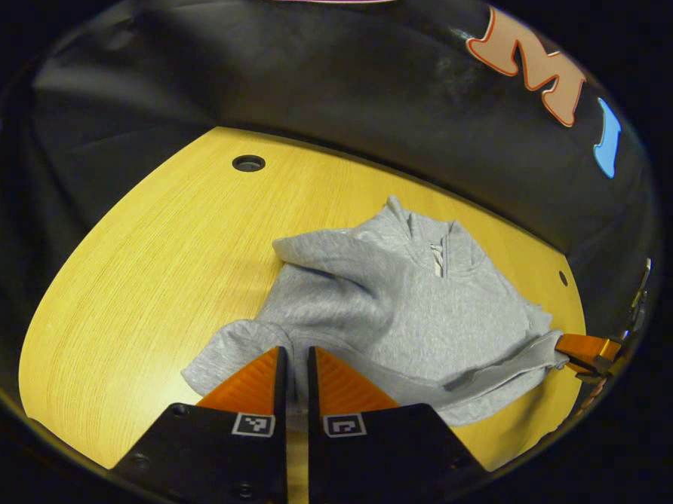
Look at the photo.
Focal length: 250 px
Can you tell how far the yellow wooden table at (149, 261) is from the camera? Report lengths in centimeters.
Maybe 21.2 cm.

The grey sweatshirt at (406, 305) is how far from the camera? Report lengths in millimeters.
Its depth is about 246 mm.

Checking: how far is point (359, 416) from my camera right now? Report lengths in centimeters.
I'd say 6.7 cm.

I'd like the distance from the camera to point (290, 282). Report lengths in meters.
It's 0.188 m away.

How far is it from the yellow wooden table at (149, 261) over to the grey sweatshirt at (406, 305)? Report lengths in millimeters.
roughly 292 mm

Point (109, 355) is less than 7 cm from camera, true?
Nope.

